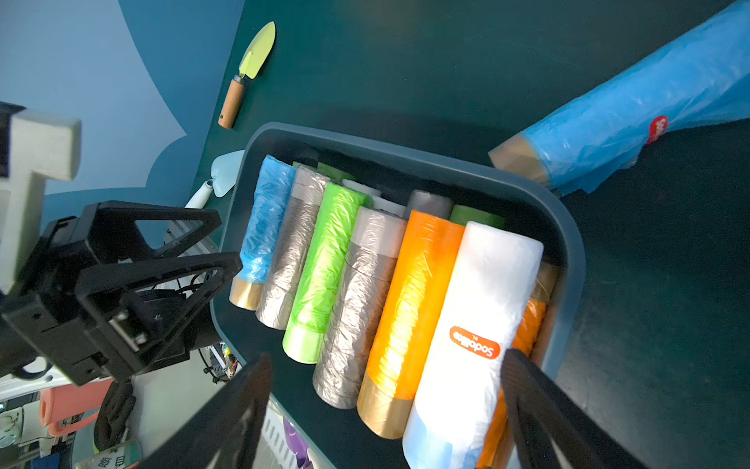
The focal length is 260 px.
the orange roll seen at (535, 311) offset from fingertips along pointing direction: 6.8 cm
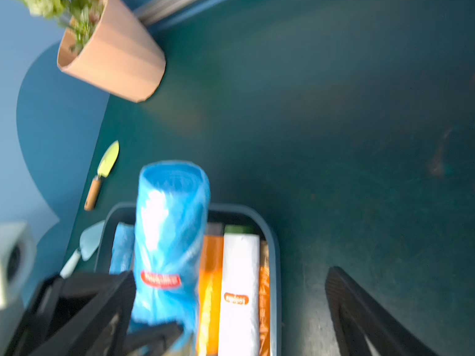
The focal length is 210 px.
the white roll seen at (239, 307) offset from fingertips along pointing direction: 7.8 cm
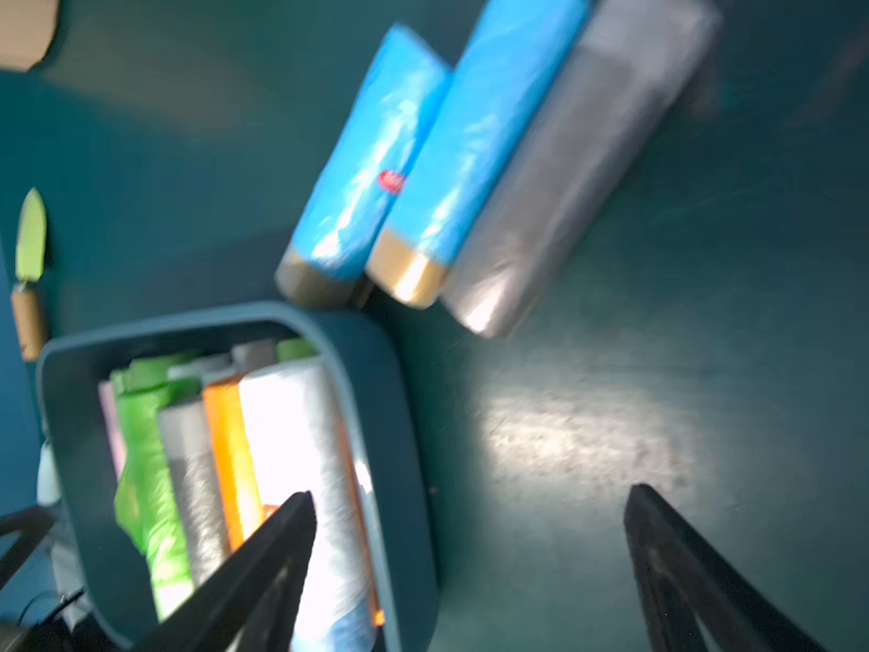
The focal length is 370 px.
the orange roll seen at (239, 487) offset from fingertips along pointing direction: 7.8 cm
